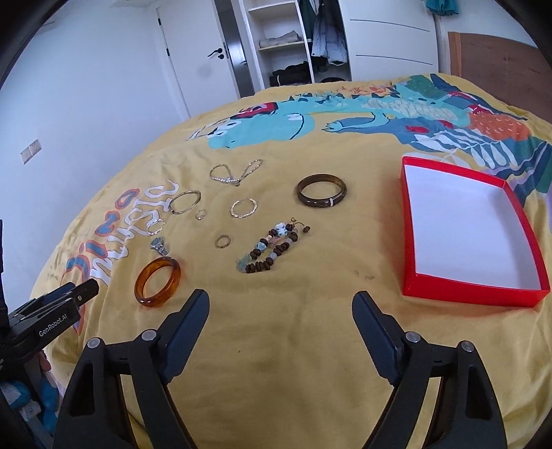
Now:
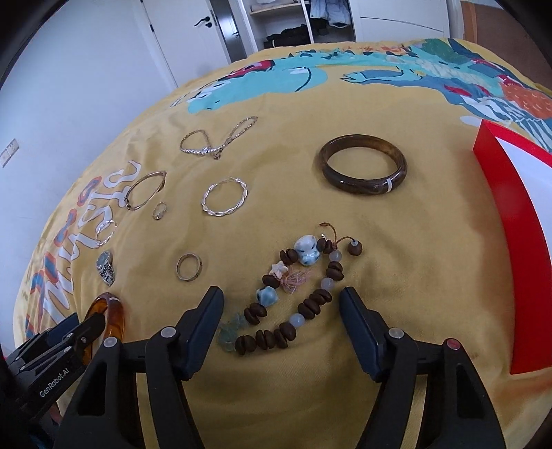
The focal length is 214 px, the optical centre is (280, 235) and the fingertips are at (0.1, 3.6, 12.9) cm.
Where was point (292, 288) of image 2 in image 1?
[272, 243]
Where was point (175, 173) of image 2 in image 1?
[208, 192]
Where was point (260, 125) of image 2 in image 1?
[264, 166]
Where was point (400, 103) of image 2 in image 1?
[359, 148]
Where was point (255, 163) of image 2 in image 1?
[261, 190]
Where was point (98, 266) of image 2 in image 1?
[153, 246]
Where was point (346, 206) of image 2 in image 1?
[307, 213]
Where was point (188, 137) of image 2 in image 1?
[215, 169]
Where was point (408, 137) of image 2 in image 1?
[354, 173]
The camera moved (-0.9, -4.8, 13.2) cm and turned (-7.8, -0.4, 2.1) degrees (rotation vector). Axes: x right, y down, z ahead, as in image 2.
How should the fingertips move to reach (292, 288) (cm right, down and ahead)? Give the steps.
In image 1: (272, 243)
Lens distortion: small
Without the rotation = (272, 243) rotated by (7.8, 0.4, -2.1) degrees = (273, 214)
Disparity in y = 214 − 288 = -74 px
Pixels from centre = 214 − 235 = -21 px
Depth = (focal length × move down − pixels from centre × move ahead) / disparity = (214 × (-4.8) − (-21) × 13.2) / (-74) = (-1027.2 − (-277.2)) / (-74) = -750 / (-74) = 10.1 cm
Right of the camera = (x − centre x) × depth / focal length = (292 − 280) × 10.1 / 214 = 0.6 cm
Down from the camera = (y − centre y) × depth / focal length = (288 − 235) × 10.1 / 214 = 2.5 cm
Offset = (right, down, depth) − fingertips = (0.6, 2.5, 10.1) − (0.1, 3.6, 12.9) = (0.5, -1.1, -2.8) cm
Is that point where the fingertips would close? maybe
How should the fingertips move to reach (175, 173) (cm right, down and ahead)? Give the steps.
In image 1: (208, 192)
Lens distortion: too large to triangulate
Depth by eye ≈ 21.9 cm
Right of the camera ≈ -12.3 cm
Down from the camera ≈ -7.3 cm
Offset = (right, down, depth) − fingertips = (-12.3, -7.3, 21.9) − (0.1, 3.6, 12.9) = (-12.4, -10.9, 9.0) cm
Is that point where the fingertips would close? no
